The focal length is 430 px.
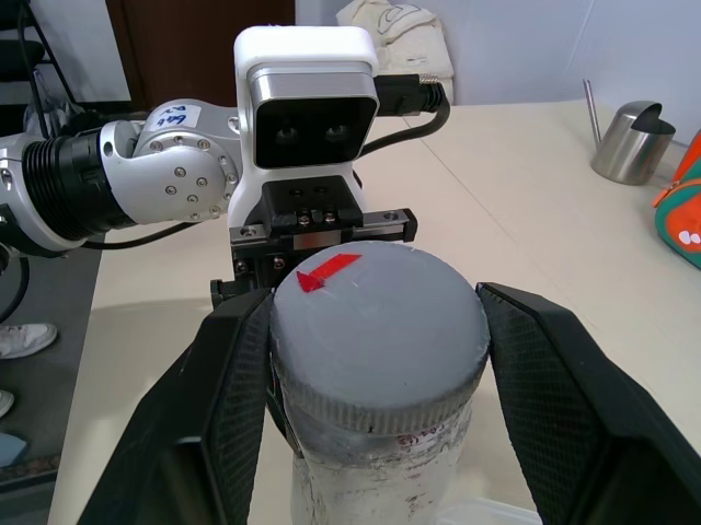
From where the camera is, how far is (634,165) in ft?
1.828

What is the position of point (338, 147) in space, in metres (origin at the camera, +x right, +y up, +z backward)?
(-0.002, 0.044, -0.163)

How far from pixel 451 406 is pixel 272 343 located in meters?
0.039

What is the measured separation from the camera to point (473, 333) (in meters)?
0.093

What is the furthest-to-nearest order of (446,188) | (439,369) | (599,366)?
(446,188), (439,369), (599,366)

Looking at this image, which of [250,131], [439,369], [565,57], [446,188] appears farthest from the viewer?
[565,57]

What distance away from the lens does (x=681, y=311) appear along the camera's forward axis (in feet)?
1.310

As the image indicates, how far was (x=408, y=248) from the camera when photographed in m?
0.113

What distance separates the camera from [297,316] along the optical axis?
0.094 m

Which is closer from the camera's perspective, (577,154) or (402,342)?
(402,342)

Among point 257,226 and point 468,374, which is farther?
point 257,226

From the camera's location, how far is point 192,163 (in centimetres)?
22.7

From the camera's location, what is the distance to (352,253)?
0.111m

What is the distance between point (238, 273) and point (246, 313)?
0.300 ft

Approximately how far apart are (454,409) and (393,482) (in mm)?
24

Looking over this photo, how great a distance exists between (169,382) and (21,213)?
0.219m

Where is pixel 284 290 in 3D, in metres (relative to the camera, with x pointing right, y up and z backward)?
(-0.014, -0.006, -0.101)

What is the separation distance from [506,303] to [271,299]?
0.169 ft

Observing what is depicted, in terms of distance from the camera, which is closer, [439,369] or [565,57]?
[439,369]

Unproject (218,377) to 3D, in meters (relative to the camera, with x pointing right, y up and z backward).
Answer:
(-0.019, -0.017, -0.065)

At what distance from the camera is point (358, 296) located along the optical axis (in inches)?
3.86

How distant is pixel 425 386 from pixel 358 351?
0.048 feet

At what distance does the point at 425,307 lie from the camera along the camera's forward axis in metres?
0.097
